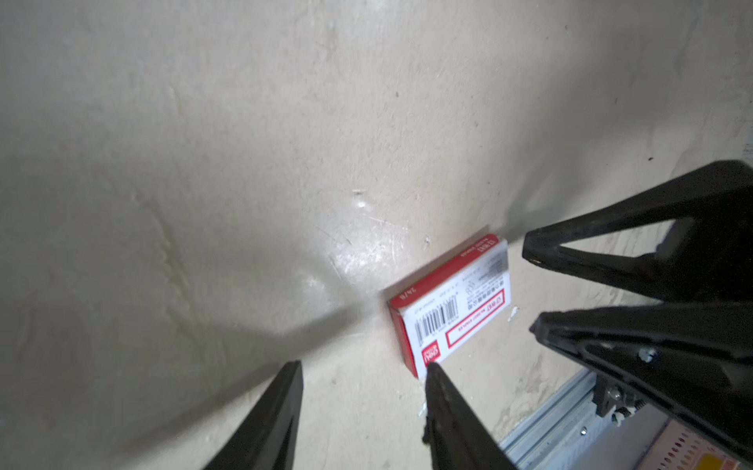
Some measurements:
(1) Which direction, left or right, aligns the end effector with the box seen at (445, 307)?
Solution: right
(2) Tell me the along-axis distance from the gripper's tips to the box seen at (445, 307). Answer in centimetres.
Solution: 3.4 cm
